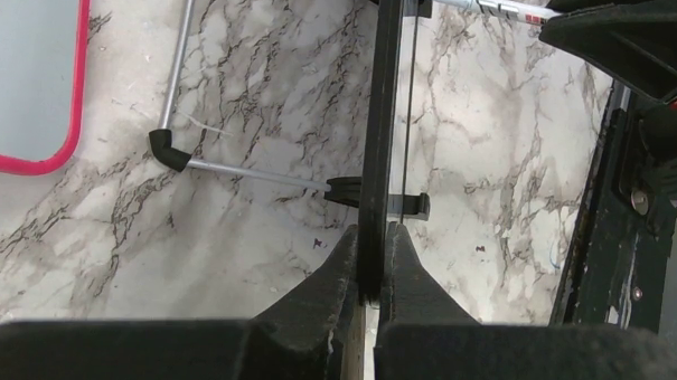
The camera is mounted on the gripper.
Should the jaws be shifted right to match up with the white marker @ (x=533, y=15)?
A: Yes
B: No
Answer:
A
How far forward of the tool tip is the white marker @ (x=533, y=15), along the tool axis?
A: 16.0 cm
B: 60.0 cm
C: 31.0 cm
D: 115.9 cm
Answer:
A
